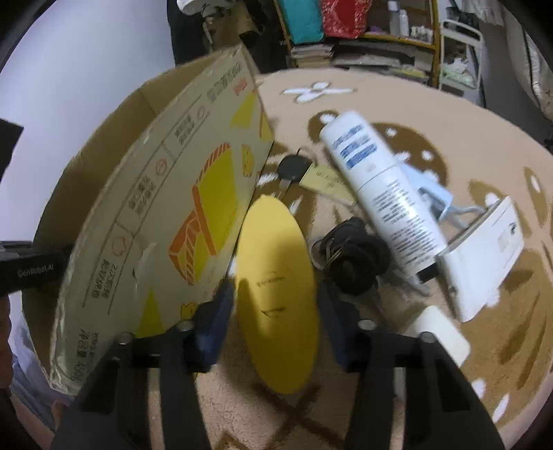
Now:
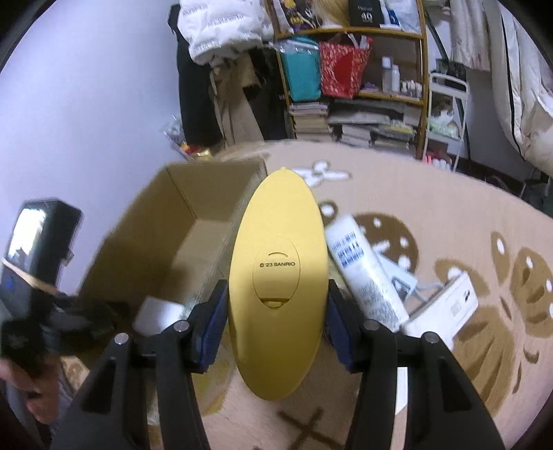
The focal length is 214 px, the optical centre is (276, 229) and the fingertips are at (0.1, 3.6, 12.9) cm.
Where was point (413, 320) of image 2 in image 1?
[453, 249]
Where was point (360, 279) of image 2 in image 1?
[373, 185]
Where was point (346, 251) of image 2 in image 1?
[351, 148]
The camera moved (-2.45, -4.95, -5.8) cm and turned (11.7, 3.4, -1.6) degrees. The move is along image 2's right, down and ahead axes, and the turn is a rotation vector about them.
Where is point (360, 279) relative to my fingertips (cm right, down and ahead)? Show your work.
In image 1: (373, 185)
Lens distortion: too large to triangulate
Depth ≈ 19.4 cm
Right of the camera ≈ 8.2 cm
Down from the camera ≈ 4.9 cm
Offset = (right, down, depth) - fingertips = (8.2, 4.9, 19.4) - (0.1, 3.6, 12.9) = (8.1, 1.3, 6.5) cm
Between the fingers? no
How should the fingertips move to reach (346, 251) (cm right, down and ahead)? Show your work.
In image 1: (351, 148)
Lens distortion: too large to triangulate
Depth ≈ 20.7 cm
Right of the camera ≈ 7.1 cm
Down from the camera ≈ 2.3 cm
Offset = (right, down, depth) - fingertips = (7.1, 2.3, 20.7) - (0.1, 3.6, 12.9) = (7.0, -1.3, 7.8) cm
Between the fingers? no
